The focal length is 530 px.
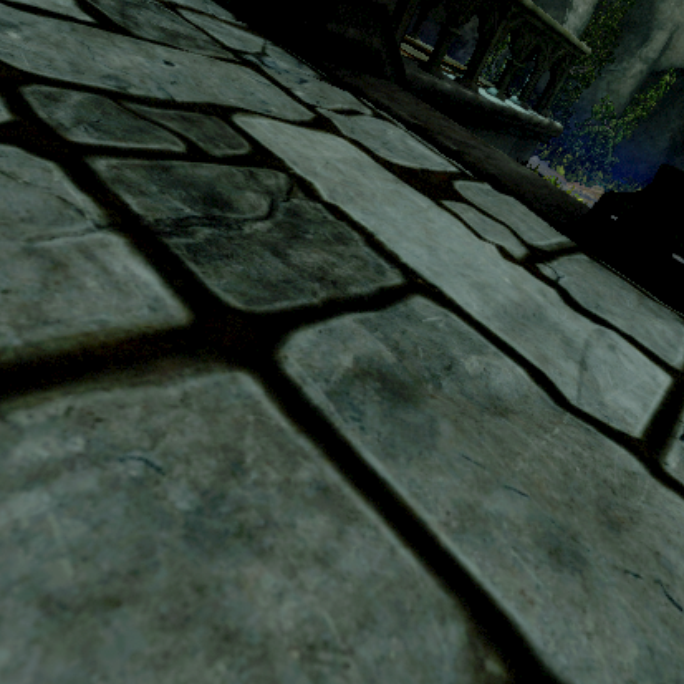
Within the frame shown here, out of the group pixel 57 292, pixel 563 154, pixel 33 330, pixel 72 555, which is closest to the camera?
pixel 72 555

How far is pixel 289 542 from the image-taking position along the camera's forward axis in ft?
1.76

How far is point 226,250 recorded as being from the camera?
3.05ft

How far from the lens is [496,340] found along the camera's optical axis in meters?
1.07

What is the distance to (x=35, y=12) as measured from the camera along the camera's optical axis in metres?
1.55

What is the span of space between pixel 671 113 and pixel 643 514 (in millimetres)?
17777

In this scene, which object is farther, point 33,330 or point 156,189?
point 156,189

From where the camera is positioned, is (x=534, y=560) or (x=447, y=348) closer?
(x=534, y=560)

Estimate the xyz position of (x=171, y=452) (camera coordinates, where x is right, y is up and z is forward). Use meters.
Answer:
(-0.17, -0.11, 0.57)

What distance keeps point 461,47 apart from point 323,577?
1657 centimetres

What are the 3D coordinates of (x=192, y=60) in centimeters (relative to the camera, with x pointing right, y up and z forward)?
(-50, 96, 181)

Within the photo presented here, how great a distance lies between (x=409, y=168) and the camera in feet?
6.17

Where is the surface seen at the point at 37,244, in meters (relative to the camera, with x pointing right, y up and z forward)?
(-0.41, 0.13, 0.74)

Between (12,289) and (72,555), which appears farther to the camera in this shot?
(12,289)

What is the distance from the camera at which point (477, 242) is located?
60.1 inches

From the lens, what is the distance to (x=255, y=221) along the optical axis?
41.8 inches

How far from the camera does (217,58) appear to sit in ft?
6.58

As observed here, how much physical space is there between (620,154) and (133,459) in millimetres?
18030

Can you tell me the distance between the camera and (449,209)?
5.50 feet

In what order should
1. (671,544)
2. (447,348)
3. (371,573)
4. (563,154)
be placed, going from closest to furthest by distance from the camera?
(371,573), (671,544), (447,348), (563,154)

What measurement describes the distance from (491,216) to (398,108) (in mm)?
1032

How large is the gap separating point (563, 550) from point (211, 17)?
2793 mm

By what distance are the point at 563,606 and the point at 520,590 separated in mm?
57
